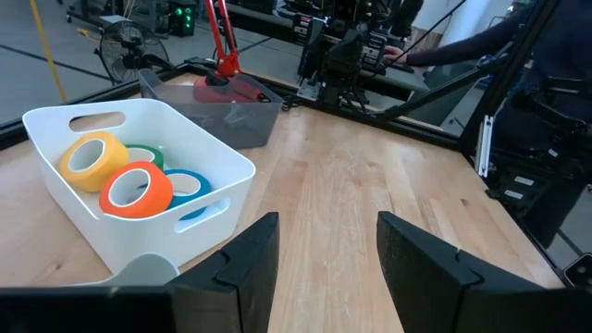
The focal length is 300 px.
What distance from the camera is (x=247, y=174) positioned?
30.3 centimetres

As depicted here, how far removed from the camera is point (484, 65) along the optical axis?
0.661 meters

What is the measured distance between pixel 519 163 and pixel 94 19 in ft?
15.384

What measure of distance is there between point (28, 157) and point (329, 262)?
14.44 inches

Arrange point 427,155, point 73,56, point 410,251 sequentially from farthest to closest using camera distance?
point 73,56, point 427,155, point 410,251

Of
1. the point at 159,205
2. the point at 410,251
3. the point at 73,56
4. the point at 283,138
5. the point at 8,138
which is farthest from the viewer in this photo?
the point at 73,56

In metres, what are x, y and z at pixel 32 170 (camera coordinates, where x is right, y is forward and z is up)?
(-0.294, 0.328, -0.001)

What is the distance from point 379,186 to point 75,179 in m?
0.411

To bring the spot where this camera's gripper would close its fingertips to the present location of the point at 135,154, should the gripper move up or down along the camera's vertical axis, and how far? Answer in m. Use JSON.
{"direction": "up", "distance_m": 0.036}

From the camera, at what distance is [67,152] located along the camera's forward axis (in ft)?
1.029

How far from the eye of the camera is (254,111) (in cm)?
45.6

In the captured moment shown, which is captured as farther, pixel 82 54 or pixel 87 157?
pixel 82 54

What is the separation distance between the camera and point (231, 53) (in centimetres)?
62.0

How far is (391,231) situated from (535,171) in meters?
0.865

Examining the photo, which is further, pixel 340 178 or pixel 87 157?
pixel 340 178

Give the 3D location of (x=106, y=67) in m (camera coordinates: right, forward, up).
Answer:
(-1.566, 2.425, 0.838)

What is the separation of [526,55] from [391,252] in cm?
75.3

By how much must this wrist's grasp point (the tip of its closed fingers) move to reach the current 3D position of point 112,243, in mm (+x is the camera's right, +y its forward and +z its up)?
(-145, 105, -35)

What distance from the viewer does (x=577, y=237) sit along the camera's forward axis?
92.79 inches

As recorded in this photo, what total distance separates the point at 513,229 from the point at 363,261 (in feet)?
1.039

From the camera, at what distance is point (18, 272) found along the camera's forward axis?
233mm

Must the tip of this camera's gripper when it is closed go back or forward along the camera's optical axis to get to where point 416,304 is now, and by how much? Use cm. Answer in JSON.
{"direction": "back", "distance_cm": 3.2}

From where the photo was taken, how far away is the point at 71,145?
0.319 metres

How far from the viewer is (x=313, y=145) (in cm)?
56.8

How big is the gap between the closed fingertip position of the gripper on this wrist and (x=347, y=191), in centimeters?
35.5

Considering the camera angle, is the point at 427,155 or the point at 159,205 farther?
the point at 427,155

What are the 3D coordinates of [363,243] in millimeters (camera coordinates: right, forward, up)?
(79, 365, -90)
